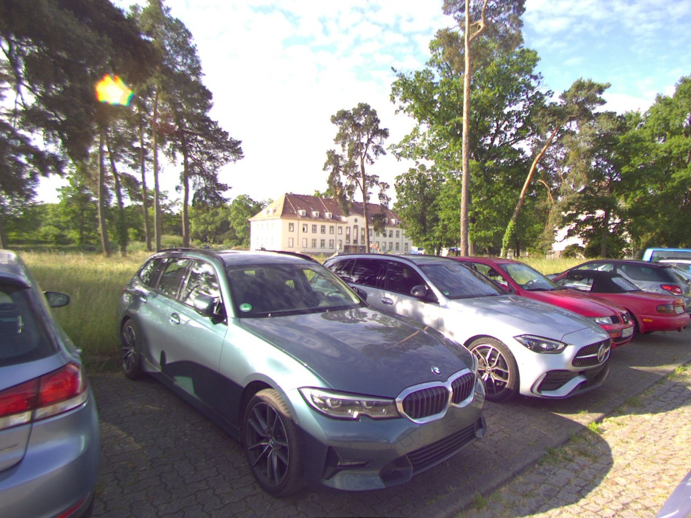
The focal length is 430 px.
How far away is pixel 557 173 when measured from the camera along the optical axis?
1864 inches

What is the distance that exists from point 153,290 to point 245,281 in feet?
4.17

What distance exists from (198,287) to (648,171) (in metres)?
60.3

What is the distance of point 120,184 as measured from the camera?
50.6 meters

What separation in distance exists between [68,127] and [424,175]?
249 ft

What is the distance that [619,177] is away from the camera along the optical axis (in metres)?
54.0

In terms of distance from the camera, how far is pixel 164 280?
14.8 ft

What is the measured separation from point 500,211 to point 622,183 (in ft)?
63.5

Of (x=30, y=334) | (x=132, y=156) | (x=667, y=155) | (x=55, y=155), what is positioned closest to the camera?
(x=30, y=334)

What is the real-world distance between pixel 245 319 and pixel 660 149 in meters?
69.7

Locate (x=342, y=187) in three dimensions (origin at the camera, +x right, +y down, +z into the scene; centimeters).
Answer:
(-43, -949, 5948)

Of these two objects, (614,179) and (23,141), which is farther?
(614,179)

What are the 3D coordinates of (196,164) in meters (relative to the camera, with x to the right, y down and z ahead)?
(-15.97, -9.81, 46.71)

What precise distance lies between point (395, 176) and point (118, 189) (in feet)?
153

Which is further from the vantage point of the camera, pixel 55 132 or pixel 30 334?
pixel 55 132

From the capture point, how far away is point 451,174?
165 ft

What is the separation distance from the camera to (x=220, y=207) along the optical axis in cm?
4802

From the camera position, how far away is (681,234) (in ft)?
177

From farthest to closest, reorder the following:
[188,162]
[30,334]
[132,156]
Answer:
1. [132,156]
2. [188,162]
3. [30,334]

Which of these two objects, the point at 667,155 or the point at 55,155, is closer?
the point at 55,155

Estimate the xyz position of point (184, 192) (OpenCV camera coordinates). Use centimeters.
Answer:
(-1681, -666, 4546)

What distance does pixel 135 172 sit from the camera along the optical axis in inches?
1804

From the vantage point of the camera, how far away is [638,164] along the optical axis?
59526 mm
